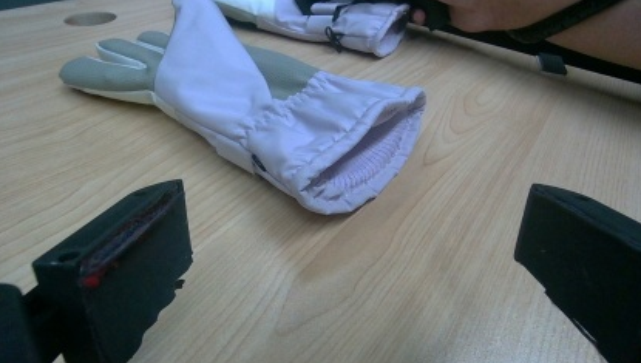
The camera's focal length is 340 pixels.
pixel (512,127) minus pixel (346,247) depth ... 86mm
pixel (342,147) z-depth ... 149mm
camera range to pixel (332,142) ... 151mm
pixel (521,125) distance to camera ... 241mm
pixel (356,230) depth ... 161mm
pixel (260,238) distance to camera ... 155mm
